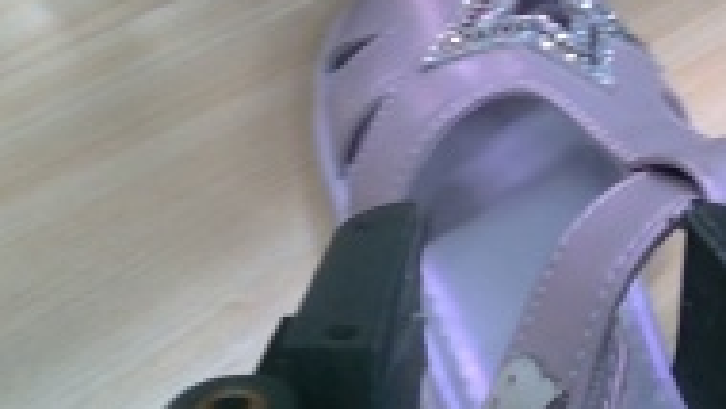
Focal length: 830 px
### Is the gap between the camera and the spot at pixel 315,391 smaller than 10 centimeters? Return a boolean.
True

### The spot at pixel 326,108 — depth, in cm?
17.9 centimeters

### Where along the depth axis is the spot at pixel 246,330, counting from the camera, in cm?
16.7 centimeters

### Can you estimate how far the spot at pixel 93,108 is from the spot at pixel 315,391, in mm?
132 millimeters

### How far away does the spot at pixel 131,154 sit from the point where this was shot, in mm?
184 millimeters

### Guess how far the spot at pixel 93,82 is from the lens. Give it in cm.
19.3 centimeters

